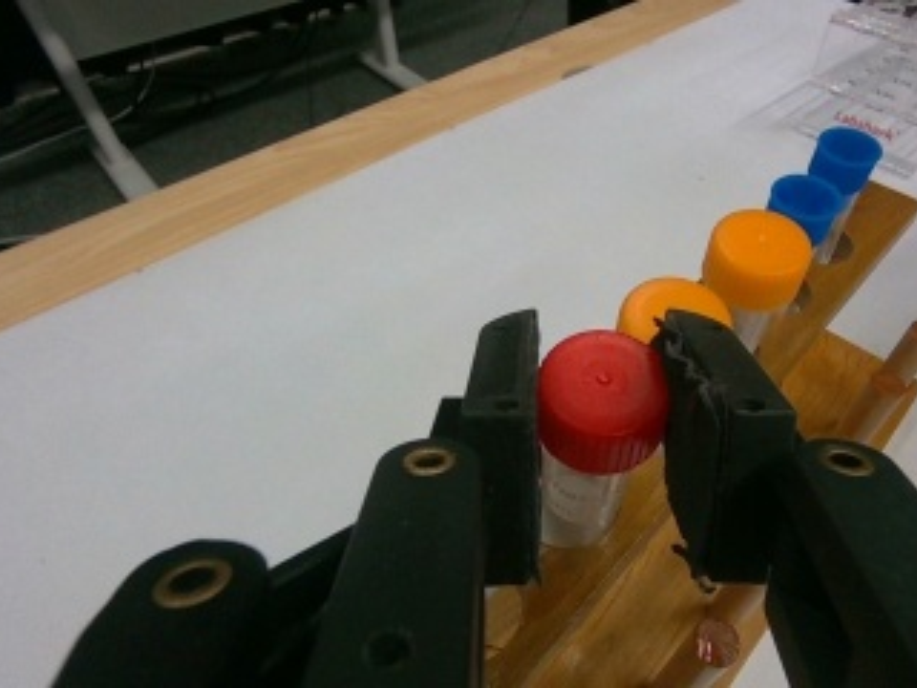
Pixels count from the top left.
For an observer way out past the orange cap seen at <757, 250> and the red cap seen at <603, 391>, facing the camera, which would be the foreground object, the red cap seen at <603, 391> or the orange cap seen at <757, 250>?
The orange cap.

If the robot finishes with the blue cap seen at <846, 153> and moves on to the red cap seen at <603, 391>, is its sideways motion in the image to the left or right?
Left.

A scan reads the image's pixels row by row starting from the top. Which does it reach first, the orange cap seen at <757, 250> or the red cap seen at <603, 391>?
The orange cap.

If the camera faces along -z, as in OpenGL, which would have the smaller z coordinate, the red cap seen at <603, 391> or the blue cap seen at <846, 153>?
The blue cap.

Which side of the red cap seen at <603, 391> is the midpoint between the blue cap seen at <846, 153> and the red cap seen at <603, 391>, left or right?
Right.

